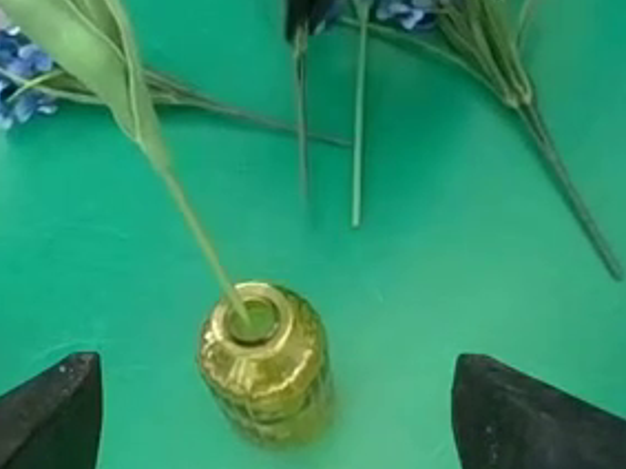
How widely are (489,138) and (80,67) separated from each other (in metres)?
0.303

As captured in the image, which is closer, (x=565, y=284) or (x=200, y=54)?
(x=565, y=284)

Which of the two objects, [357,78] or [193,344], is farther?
[357,78]

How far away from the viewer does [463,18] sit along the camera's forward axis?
0.503 metres

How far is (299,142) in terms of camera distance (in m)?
0.484

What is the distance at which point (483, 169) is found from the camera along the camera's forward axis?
46.4cm

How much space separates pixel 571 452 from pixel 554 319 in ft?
1.145

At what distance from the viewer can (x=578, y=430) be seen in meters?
0.081

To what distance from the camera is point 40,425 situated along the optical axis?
0.078 metres

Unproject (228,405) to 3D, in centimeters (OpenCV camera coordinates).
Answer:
(-3.9, 7.9, 32.7)

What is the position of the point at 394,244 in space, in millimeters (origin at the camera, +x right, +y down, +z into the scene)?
(46, 6, 441)

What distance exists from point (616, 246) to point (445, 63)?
0.549ft

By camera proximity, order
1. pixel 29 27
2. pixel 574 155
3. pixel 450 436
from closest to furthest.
pixel 29 27
pixel 450 436
pixel 574 155

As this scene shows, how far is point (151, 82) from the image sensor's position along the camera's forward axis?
19.87 inches

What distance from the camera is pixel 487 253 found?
433 millimetres

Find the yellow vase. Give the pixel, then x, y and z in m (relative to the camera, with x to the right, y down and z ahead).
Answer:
[266,366], at (-0.021, 0.057, 0.309)

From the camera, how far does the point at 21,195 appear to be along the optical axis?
1.581 feet

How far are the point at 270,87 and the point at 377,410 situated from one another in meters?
0.243
